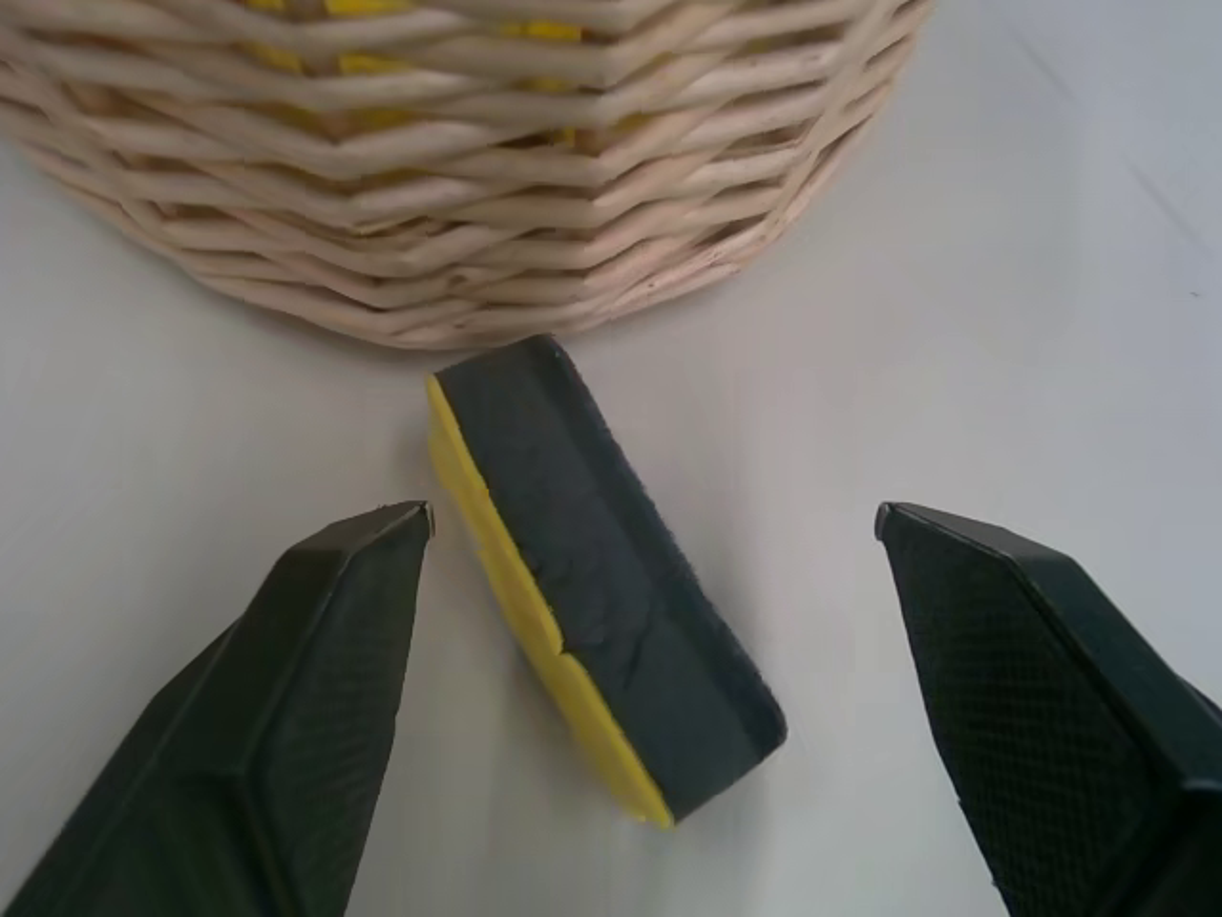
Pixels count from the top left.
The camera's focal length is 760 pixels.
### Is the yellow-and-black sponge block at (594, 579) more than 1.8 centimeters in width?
Yes.

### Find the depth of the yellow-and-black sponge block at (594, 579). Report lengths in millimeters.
114 millimeters.

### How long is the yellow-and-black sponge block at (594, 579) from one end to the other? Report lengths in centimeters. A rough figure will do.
8 centimeters.

